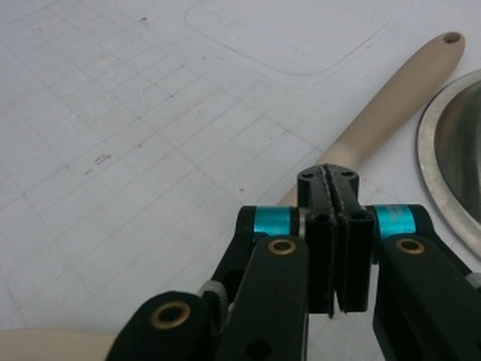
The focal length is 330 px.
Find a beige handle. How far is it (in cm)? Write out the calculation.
Position in the image: (419, 78)
Opposite edges: (379, 89), (409, 120)
Span in the image = √((409 - 379)² + (120 - 89)²) = 43 px
Real span ≈ 2.3 cm
Depth = focal length · real span / span in the image = 330 · 2.3 / 43 = 17.7 cm
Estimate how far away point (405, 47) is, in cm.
21.2
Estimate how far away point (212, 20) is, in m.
0.253
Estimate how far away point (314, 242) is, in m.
0.076
